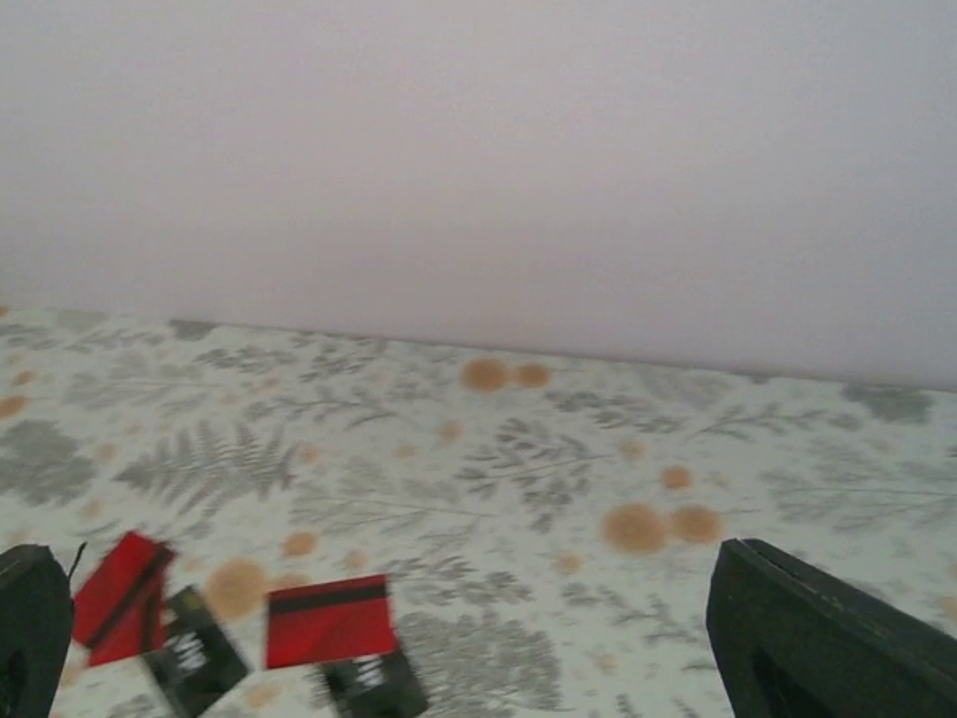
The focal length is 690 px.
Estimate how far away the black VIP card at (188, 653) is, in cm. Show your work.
Real size ≈ 5.1 cm
Edge pixels: (153, 677), (222, 631)
Apparent size = √((222 - 153)² + (677 - 631)²) = 83 px
Distance from the camera = focal length × real size / apparent size = 690 × 5.1 / 83 = 42.4 cm
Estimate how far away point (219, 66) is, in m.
0.500
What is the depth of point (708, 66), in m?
0.409
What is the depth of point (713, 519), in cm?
46.5
